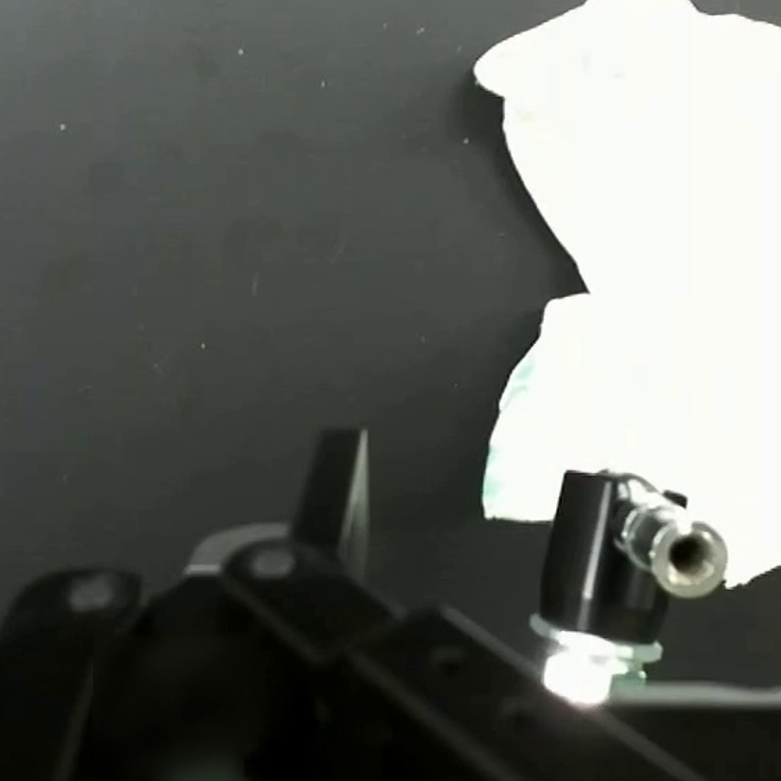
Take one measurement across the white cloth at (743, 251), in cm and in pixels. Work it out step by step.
Real size: about 21.8 cm
Opposite edges: (739, 17), (750, 577)
Size in pixels = sqrt((750 - 739)^2 + (577 - 17)^2) = 560 px
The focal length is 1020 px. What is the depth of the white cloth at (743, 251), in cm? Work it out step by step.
Depth = focal length * real size / size in pixels = 1020 * 21.8 / 560 = 39.7 cm
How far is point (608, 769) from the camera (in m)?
0.076
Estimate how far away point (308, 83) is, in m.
0.350
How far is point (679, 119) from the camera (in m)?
0.360
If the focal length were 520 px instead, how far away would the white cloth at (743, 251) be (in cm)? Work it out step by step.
Depth = focal length * real size / size in pixels = 520 * 21.8 / 560 = 20.2 cm
